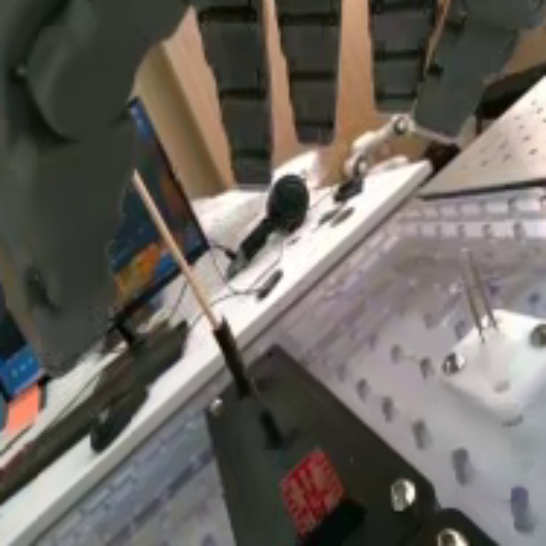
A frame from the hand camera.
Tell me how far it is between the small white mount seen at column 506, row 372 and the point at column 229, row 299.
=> 0.739 m
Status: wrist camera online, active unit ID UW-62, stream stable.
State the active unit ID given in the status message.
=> UW-62
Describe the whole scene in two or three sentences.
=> A tilted view shows a white desk with a monitor, a keyboard, a mouse and a black headset-like item, with dark storage bins on a wooden wall behind it. In the foreground, a thin wooden stick rises from a dark plate bearing a red label. A pale surface dotted with pegs or bolts fills the right side, where a white block holds two metal prongs.
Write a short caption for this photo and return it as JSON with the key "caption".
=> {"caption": "A tilted look at a cluttered workstation beside a pegged surface"}
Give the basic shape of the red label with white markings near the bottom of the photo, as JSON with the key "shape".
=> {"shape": "rectangular"}
